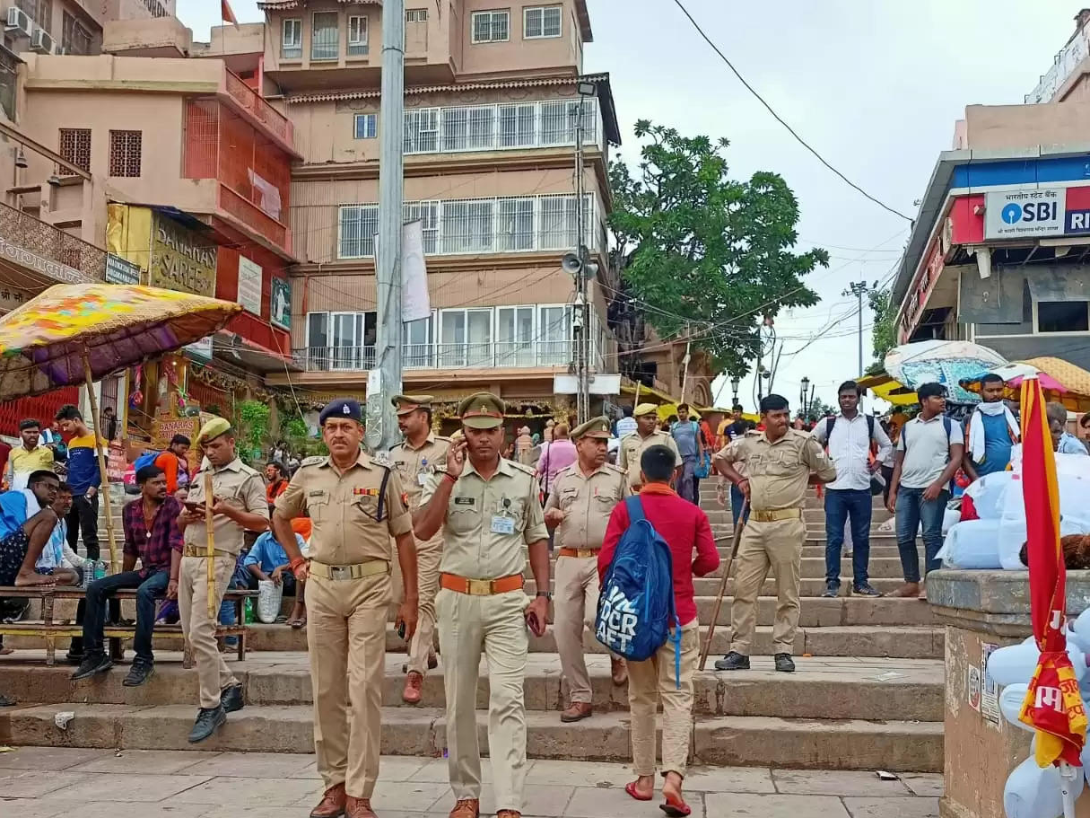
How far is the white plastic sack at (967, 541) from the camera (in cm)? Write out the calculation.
Edge pixels: (940, 553), (999, 553)
Actual size ≈ 25.5 cm
Apparent size = 999 - 940 = 59 px
Focal length ≈ 960 px
Depth = focal length * actual size / apparent size = 960 * 25.5 / 59 = 414.9 cm
